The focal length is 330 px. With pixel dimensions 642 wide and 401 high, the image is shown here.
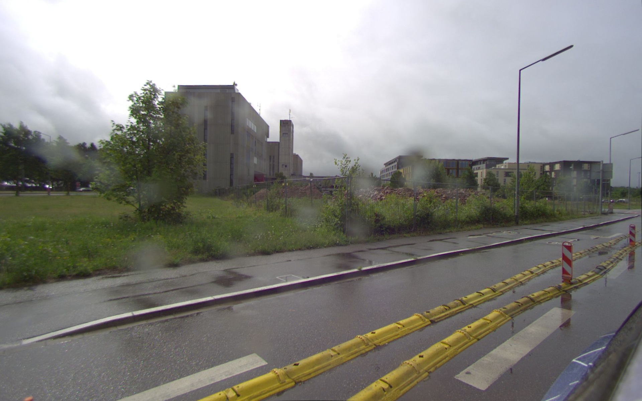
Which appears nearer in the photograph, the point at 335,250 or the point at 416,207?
the point at 335,250

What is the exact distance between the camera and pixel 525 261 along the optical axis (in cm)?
801

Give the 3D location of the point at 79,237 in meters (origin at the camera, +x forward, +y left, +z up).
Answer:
(7.99, 5.70, -0.95)

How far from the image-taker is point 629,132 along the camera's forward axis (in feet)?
118

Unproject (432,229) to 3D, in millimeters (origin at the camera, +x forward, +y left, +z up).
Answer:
(13364, -4643, -1265)

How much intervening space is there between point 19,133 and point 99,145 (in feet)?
160

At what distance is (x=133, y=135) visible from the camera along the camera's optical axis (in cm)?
1185

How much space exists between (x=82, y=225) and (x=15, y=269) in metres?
6.65

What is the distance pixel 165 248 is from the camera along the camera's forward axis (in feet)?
24.1

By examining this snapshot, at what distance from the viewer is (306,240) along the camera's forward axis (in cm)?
890

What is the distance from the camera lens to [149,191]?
13049 mm

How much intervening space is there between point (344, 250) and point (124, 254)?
493 centimetres

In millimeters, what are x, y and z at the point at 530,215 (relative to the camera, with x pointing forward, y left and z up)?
(20657, -13296, -1129)

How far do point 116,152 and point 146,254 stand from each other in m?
7.12

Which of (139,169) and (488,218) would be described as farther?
(488,218)

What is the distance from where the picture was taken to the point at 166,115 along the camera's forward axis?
12.6 metres

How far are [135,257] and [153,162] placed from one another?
7.08 meters

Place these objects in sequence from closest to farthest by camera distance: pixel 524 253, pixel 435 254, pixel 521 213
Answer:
1. pixel 435 254
2. pixel 524 253
3. pixel 521 213

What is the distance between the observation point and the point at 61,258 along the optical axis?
582 centimetres

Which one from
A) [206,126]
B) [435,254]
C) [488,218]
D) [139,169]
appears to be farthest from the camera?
[206,126]

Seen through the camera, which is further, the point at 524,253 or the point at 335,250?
the point at 524,253

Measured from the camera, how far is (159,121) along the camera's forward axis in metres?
13.8

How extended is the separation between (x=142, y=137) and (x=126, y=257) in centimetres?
675
